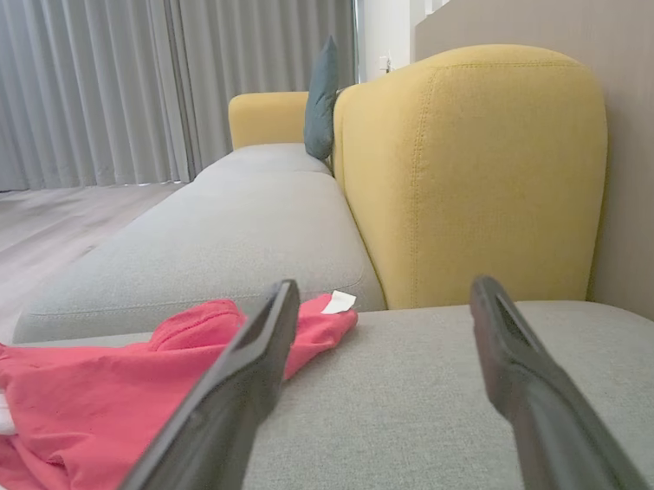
Input: the depth at point (450, 358)? (Unit: m) Return JSON.
Output: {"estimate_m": 0.38}
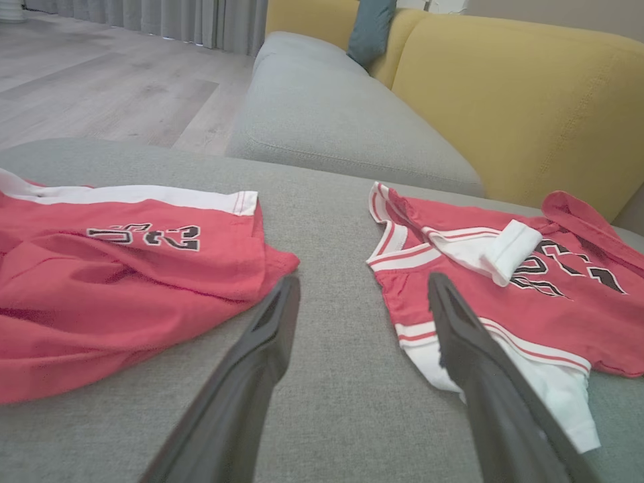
Input: the depth at point (420, 169)? (Unit: m) Return JSON.
Output: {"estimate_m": 0.66}
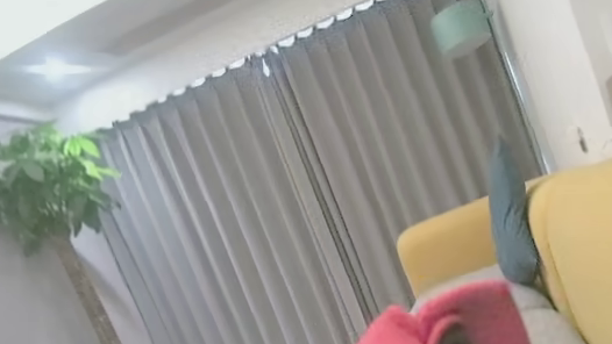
Input: the depth at point (109, 319)? (Unit: m) Return JSON.
Output: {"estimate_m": 3.71}
